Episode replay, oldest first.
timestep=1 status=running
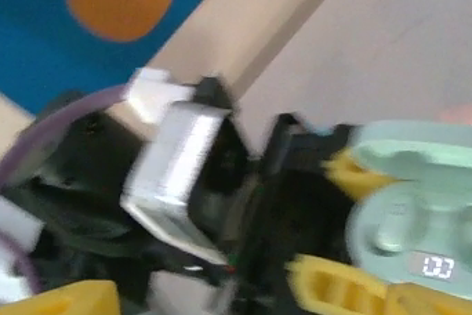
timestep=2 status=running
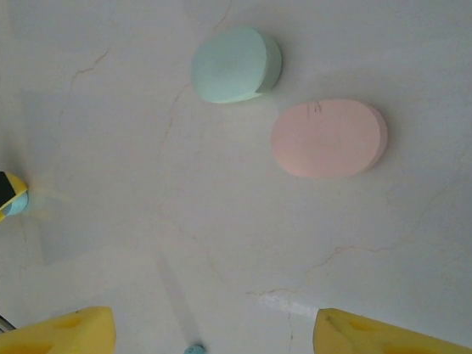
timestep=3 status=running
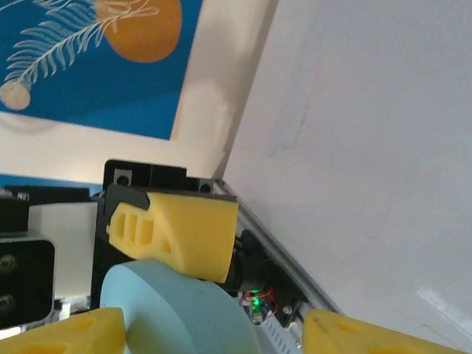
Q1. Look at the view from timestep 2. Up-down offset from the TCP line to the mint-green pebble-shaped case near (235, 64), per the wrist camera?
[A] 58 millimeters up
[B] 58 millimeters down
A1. [A] 58 millimeters up

